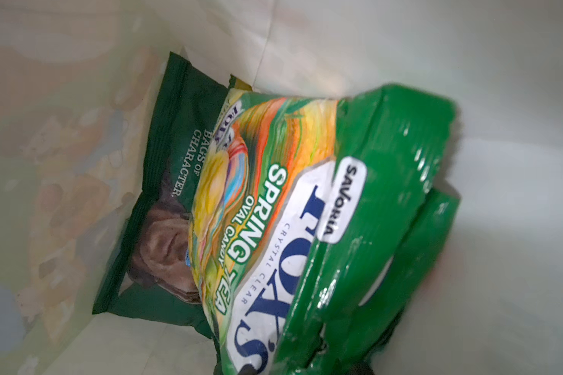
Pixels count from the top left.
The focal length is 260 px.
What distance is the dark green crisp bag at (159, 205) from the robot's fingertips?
15.9 centimeters.
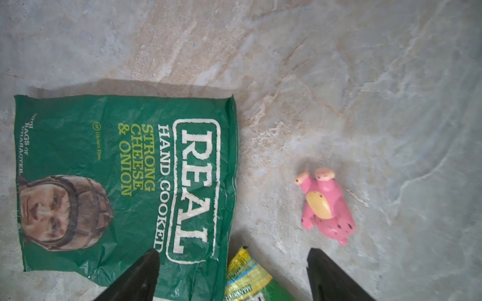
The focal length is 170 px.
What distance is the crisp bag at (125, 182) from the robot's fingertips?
15.6 centimeters.
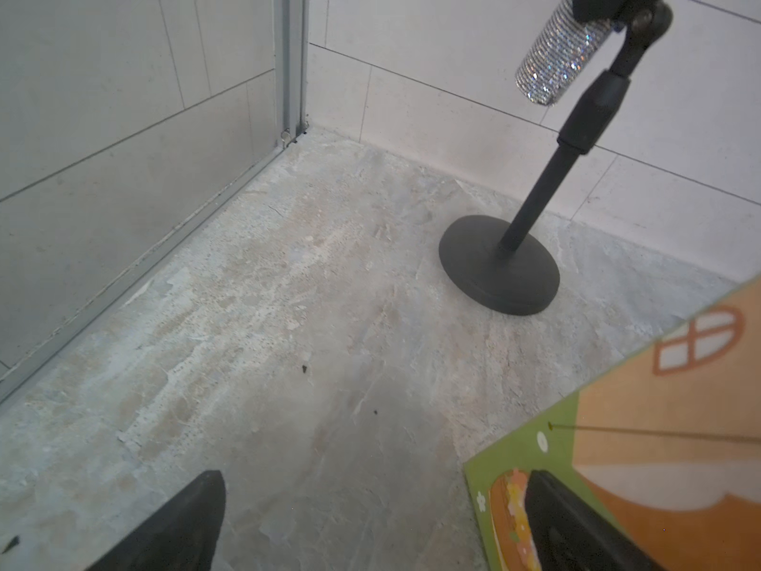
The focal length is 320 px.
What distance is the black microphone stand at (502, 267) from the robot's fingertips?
23.3 centimeters.
